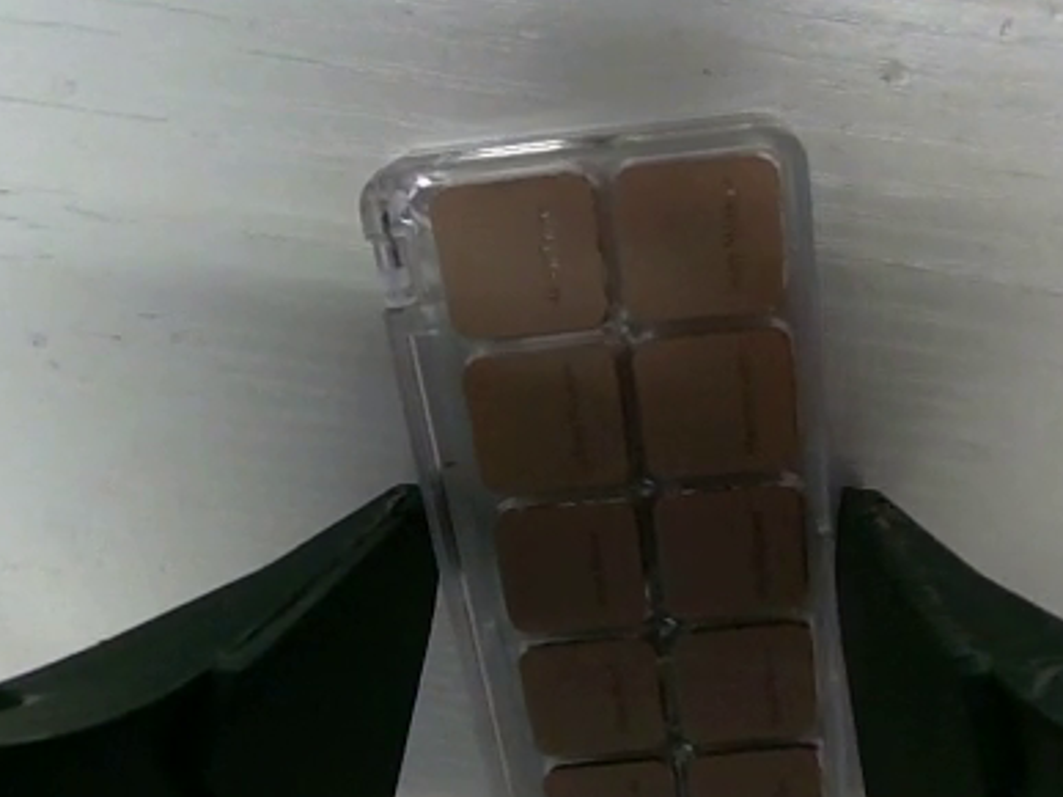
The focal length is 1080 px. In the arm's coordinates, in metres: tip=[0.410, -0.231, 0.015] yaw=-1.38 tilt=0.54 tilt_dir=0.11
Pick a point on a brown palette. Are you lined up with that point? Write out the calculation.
Brown palette: at (616, 545)
Spot straight below the gripper: (632, 508)
Error right in the image ≈ -0.002 m
Error up in the image ≈ -0.001 m
Image right, in the arm's axes = (cos(yaw), sin(yaw)) = (cos(-1.38), sin(-1.38)) = (0.190, -0.982)
Image up, in the arm's axes = (-sin(yaw), cos(yaw)) = (0.982, 0.190)
Move = error right * image right + error up * image up = -0.002 * (0.190, -0.982) + (-0.001) * (0.982, 0.190) = (-0.001, 0.002) m
Goal = tip + move = (0.410, -0.231) + (-0.001, 0.002) = (0.409, -0.229) m
Length of the move = sqrt((-0.001)^2 + 0.002^2) = 0.002 m
Lined up (within 0.02 m)? 0.002 < 0.02, so yes
